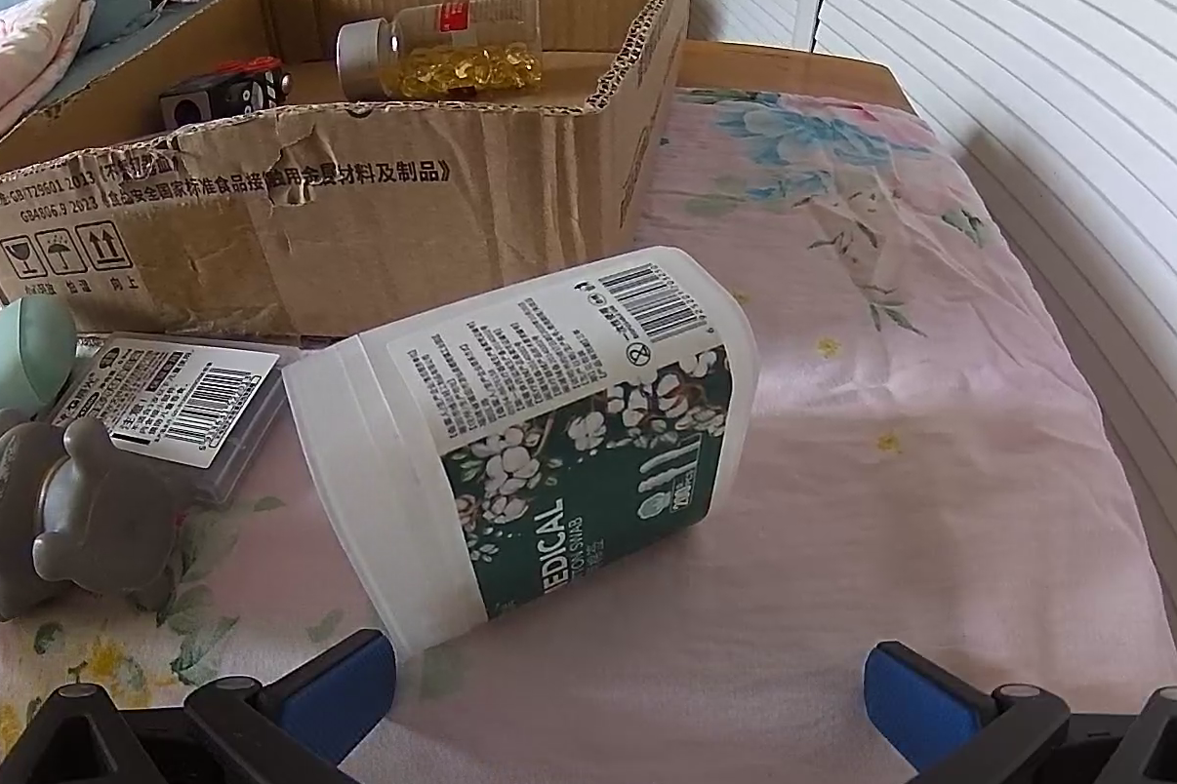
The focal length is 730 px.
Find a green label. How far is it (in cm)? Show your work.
Position in the image: (567, 490)
Edges: (465, 536), (723, 431)
Size in the image = sqrt((723 - 465)**2 + (536 - 431)**2) = 279 px
Physical size ~ 5.4 cm
Distance = focal length * physical size / size in the image = 730 * 5.4 / 279 = 14.1 cm
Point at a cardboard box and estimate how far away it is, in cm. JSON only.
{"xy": [323, 214], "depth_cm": 17.0}
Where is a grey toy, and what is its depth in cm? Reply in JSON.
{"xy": [62, 508], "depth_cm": 12.8}
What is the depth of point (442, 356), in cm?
11.8
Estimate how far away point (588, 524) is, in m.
0.142
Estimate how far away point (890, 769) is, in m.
0.136
